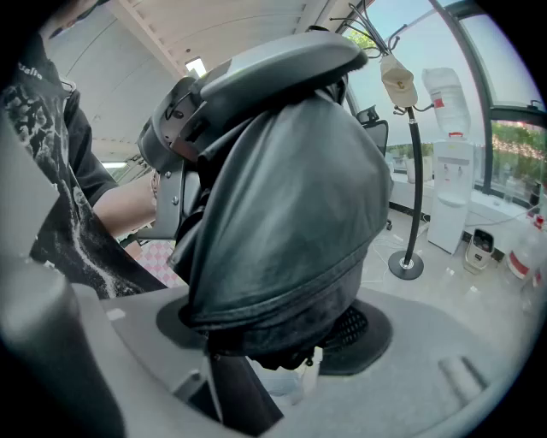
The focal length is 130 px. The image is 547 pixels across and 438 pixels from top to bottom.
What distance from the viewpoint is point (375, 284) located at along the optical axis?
0.71 metres

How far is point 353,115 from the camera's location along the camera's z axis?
58.69 inches

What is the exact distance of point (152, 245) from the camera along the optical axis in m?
0.97
